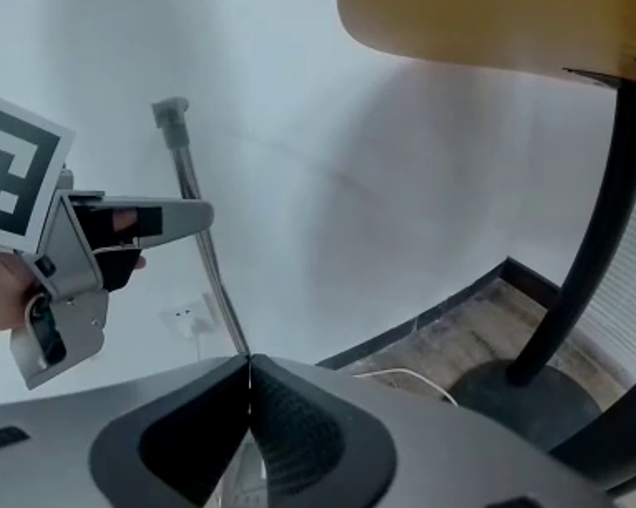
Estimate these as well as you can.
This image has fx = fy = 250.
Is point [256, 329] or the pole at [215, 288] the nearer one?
The nearer one is the pole at [215, 288].
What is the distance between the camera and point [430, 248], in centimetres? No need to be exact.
Around 58 centimetres.
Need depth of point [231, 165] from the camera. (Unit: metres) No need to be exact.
It's roughly 0.30 metres from the lens.
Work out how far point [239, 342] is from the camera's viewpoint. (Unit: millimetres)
Around 454 millimetres.
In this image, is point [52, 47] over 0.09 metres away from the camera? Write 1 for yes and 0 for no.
1
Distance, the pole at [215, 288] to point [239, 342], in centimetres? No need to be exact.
~14 centimetres
